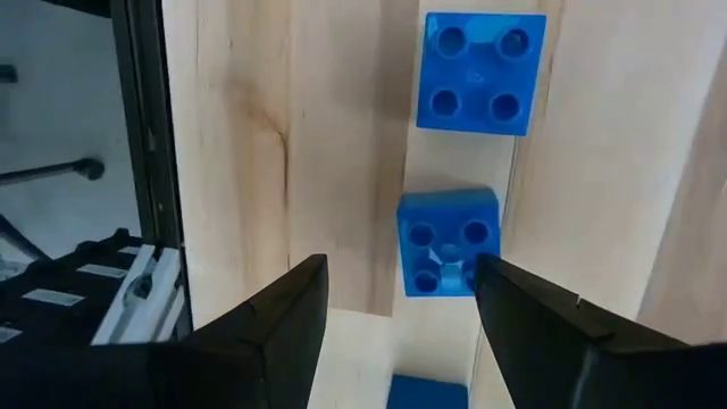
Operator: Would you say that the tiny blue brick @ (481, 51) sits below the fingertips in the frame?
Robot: No.
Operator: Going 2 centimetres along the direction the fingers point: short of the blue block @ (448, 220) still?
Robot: No.
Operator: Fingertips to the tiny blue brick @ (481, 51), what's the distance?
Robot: Around 6.3 centimetres.
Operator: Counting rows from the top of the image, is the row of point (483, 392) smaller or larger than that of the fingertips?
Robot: Larger.
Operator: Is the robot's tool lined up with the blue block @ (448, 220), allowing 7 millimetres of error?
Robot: No.
